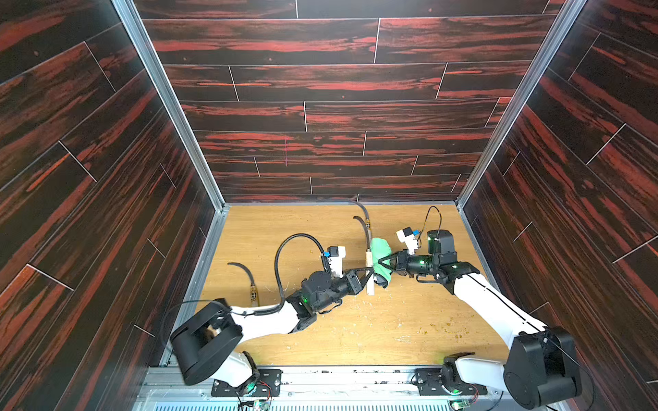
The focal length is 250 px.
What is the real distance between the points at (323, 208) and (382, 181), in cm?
30.6
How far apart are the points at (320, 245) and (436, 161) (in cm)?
67.4
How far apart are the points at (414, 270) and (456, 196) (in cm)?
70.2
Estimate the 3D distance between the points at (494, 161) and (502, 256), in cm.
38.4
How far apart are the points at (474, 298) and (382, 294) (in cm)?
41.2
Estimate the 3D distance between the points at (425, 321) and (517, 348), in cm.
46.5
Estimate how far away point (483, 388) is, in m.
0.737
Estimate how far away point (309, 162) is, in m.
1.056
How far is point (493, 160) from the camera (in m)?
1.027
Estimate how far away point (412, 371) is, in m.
0.787
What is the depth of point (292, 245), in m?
0.764
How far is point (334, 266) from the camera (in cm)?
70.9
